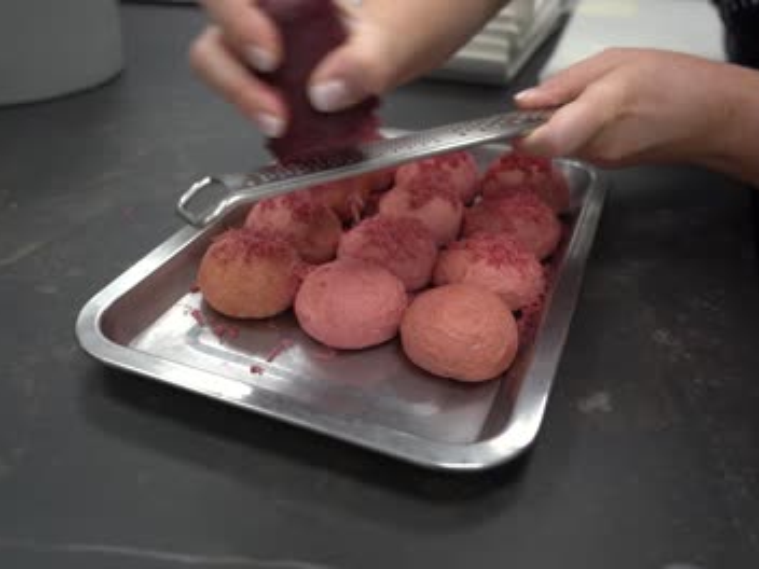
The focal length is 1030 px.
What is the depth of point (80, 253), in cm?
71.7
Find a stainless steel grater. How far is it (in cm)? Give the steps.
Location: (350, 162)
Opposite edges: (177, 205), (548, 115)
Apparent size = sqrt((548 - 177)**2 + (205 - 115)**2) = 382 px
True size ~ 21.2 cm
Depth = focal length * true size / apparent size = 1030 * 21.2 / 382 = 57.2 cm
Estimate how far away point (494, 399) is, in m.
0.59
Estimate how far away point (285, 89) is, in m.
0.54
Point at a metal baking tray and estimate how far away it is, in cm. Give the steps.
Location: (330, 378)
Opposite edges: (80, 339), (555, 369)
Apparent size = sqrt((555 - 80)**2 + (369 - 339)**2) = 476 px
True size ~ 27.5 cm
Depth = focal length * true size / apparent size = 1030 * 27.5 / 476 = 59.5 cm
